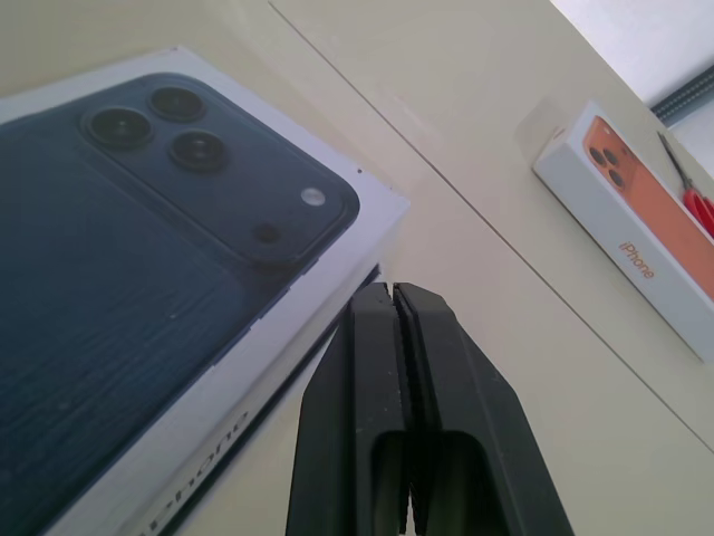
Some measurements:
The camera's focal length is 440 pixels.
<question>Point [338, 137] closer than point [258, 422]?</question>
<answer>no</answer>
<question>Point [243, 468] closer than point [541, 286]?</question>
<answer>yes</answer>
<question>Point [427, 147] closer than point [195, 135]?</question>
<answer>no</answer>
